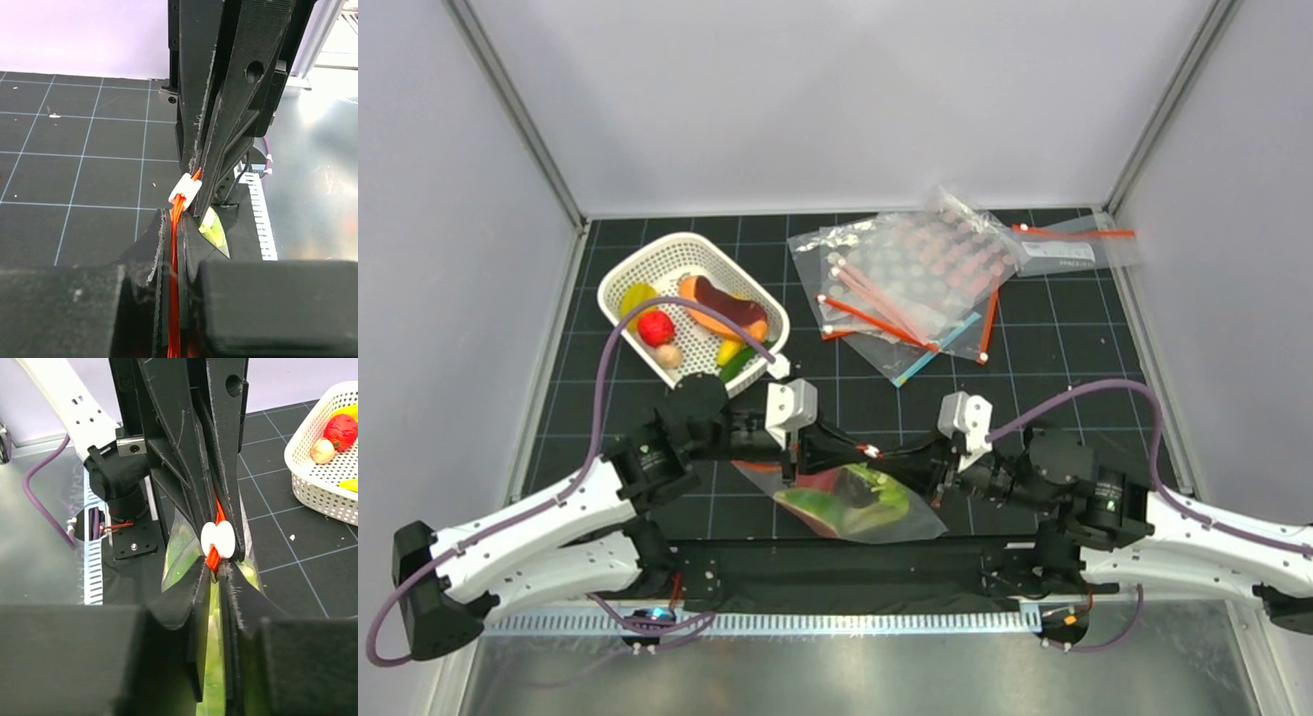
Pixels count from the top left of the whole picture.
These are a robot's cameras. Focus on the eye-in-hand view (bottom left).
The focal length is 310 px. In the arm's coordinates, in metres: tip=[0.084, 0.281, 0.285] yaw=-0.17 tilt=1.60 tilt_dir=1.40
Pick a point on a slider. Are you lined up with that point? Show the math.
Slider: at (220, 539)
Where the gripper would land if it went straight down: (213, 564)
Offset right in the picture ≈ 0.004 m
Offset up in the picture ≈ 0.003 m
Picture right, in the arm's axes = (cos(yaw), sin(yaw)) = (cos(-0.17), sin(-0.17)) = (0.986, -0.169)
Picture up, in the arm's axes = (-sin(yaw), cos(yaw)) = (0.169, 0.986)
Move = offset right * picture right + offset up * picture up = 0.004 * (0.986, -0.169) + 0.003 * (0.169, 0.986) = (0.004, 0.002) m
Goal = tip + move = (0.084, 0.281) + (0.004, 0.002) = (0.088, 0.283) m
Length of the move = sqrt(0.004^2 + 0.002^2) = 0.004 m
Lined up (within 0.02 m)? 0.004 < 0.02, so yes
